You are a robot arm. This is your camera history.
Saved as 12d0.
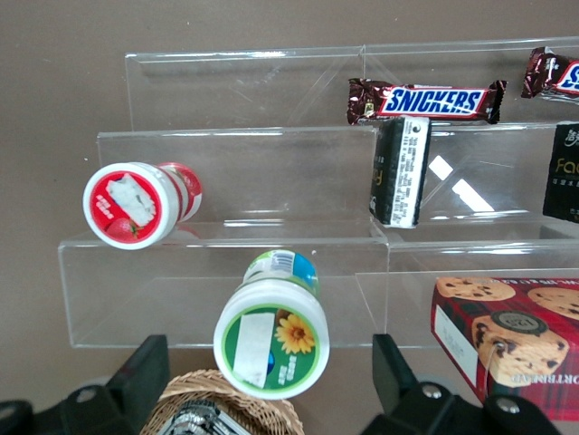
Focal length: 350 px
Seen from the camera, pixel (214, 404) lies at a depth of 359 millimetres.
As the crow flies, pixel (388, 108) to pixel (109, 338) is 299 millimetres.
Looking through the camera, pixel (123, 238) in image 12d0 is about 218 millimetres away.
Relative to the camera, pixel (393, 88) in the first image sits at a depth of 316 millimetres.
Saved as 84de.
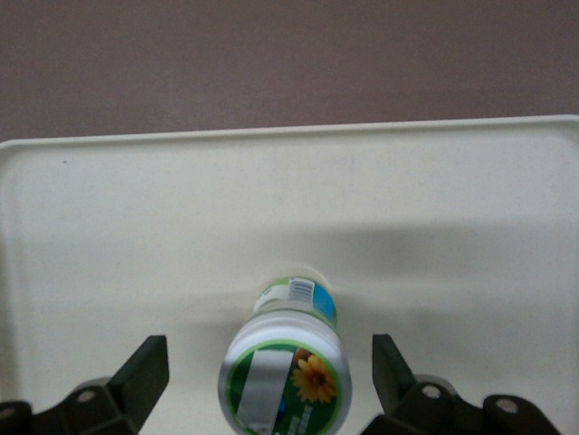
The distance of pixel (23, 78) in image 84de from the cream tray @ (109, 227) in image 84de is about 107 millimetres.
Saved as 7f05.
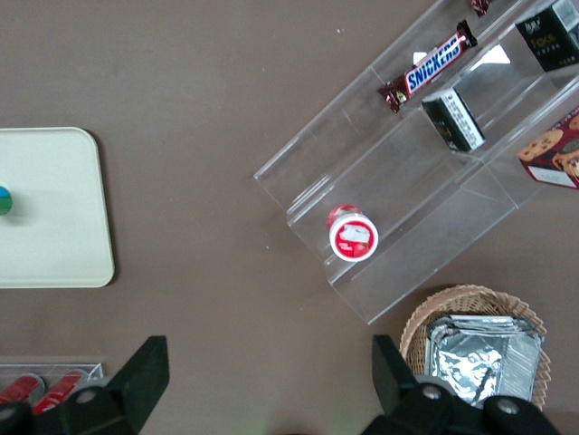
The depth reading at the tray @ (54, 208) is 573 millimetres.
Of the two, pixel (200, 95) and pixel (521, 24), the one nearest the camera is pixel (521, 24).
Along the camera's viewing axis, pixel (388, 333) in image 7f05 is 612 millimetres out.
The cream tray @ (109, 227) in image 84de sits 223 millimetres from the camera.
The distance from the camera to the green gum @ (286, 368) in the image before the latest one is 136 millimetres.
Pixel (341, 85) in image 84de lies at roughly 208 millimetres from the camera.
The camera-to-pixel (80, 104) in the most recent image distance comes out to 537 millimetres.
